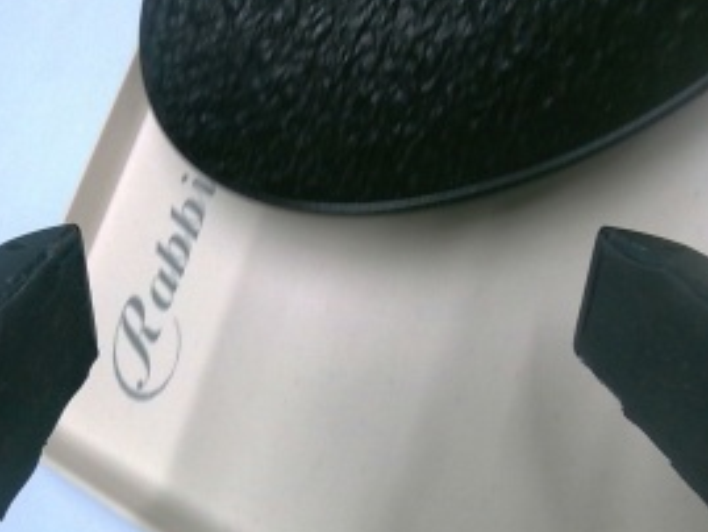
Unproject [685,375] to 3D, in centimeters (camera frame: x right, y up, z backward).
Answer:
(4.4, -1.5, -8.0)

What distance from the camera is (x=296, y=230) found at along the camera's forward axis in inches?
6.71

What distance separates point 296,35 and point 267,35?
0.012 meters

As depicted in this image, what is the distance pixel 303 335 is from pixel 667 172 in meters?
0.095

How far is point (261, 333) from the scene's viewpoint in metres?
0.163

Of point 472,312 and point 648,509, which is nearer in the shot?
point 648,509

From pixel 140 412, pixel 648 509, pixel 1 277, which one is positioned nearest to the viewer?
pixel 1 277

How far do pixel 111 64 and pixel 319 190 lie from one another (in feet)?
0.475

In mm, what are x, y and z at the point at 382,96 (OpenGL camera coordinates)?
(8, 49, -167)

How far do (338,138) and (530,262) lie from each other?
6.5cm

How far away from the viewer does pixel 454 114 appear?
0.154 m

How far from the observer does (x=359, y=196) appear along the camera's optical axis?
0.159 m

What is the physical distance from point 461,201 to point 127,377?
11.7cm

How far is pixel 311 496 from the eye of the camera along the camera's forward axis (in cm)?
14.1

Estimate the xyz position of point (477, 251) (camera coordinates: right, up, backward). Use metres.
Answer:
(0.030, 0.004, -0.146)

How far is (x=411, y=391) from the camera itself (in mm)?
140

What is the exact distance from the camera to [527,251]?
141mm

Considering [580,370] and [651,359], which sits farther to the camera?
[580,370]

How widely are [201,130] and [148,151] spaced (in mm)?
33

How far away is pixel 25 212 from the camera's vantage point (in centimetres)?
23.7

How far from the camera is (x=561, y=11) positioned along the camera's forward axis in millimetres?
151

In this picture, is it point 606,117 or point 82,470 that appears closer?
point 606,117

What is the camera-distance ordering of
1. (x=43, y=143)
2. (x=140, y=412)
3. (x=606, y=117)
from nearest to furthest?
(x=606, y=117)
(x=140, y=412)
(x=43, y=143)
